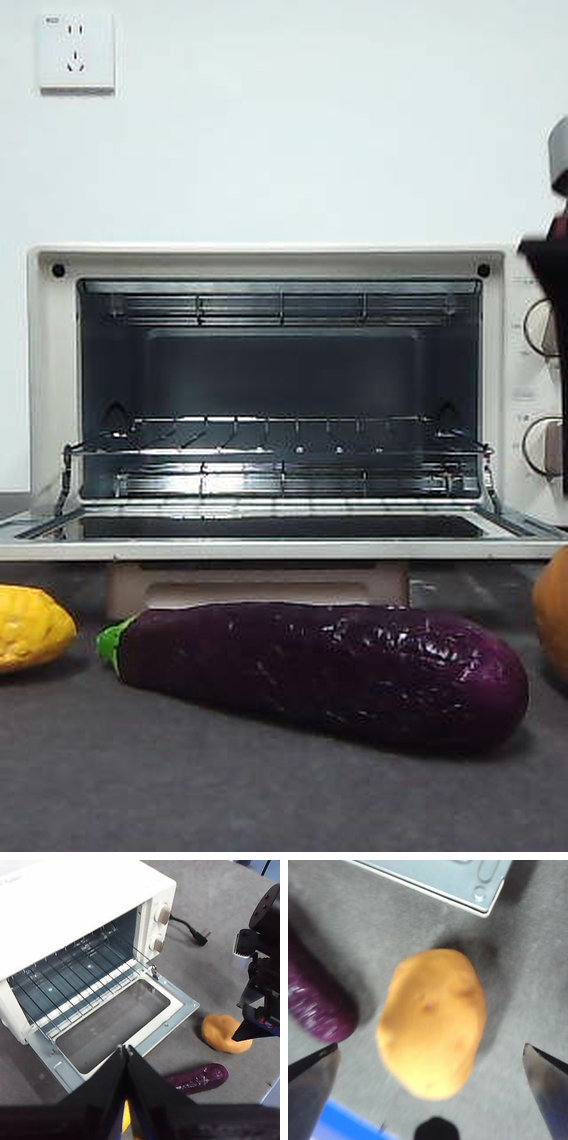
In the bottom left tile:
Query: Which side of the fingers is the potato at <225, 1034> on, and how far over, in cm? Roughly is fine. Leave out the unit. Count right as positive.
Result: 18
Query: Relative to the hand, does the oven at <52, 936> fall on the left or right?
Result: left
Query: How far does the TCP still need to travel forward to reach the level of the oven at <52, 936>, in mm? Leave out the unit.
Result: 280
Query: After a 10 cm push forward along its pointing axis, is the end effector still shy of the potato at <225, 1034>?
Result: yes
